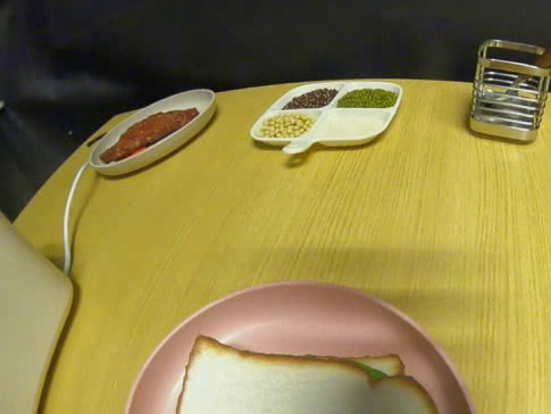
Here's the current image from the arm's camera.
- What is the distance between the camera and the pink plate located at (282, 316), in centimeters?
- I'd estimate 21.8 cm.
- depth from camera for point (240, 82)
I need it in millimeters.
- Approximately 658 mm.
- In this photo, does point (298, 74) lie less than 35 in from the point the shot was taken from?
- Yes.
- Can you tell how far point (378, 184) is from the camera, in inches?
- Close to 12.5 in.
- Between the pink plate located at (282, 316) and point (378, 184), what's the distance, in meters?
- ~0.163 m
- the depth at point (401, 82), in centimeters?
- Roughly 49.1 cm from the viewpoint.
